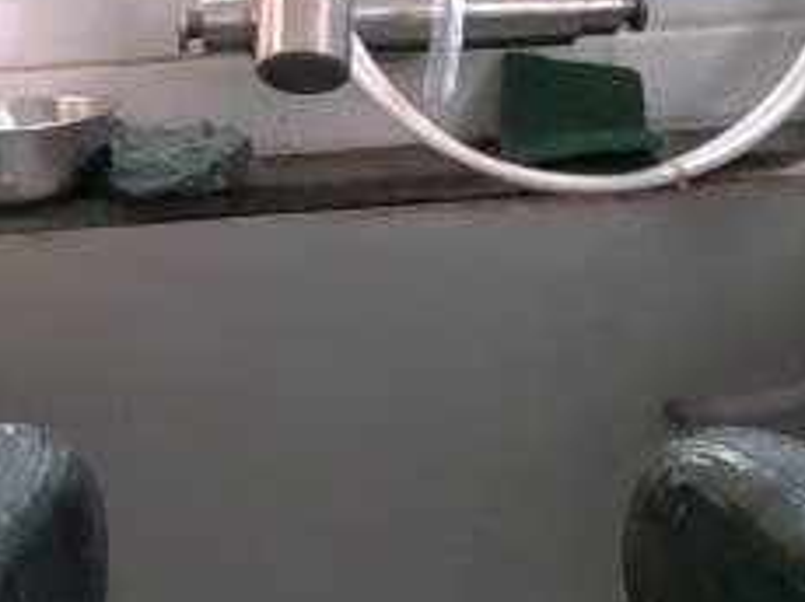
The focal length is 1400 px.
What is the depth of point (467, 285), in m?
0.575
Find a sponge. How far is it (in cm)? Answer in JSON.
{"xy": [568, 113], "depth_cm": 59.2}
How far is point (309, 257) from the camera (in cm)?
56.6
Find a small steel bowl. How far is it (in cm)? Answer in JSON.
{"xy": [1, 152], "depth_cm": 55.2}
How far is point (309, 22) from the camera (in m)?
0.341
